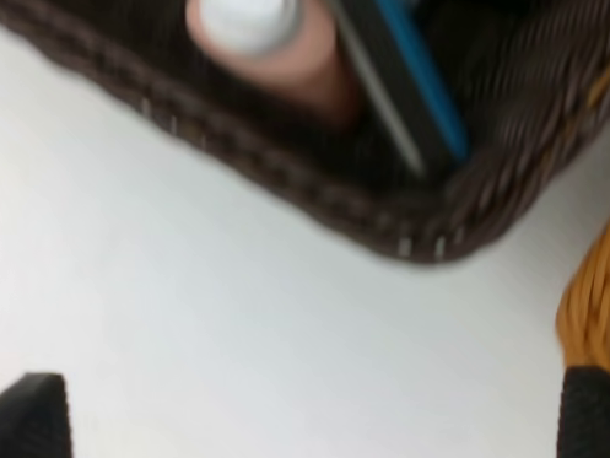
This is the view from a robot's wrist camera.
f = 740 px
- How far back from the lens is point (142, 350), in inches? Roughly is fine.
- Roughly 13 inches from the viewpoint.
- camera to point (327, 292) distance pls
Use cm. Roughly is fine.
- I'd estimate 32 centimetres.
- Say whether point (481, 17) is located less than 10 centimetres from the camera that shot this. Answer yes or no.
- No.
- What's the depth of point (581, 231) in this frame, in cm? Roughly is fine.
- Roughly 32 centimetres from the viewpoint.
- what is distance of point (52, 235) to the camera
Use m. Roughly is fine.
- It's 0.33 metres away.
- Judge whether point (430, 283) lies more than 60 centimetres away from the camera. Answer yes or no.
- No.
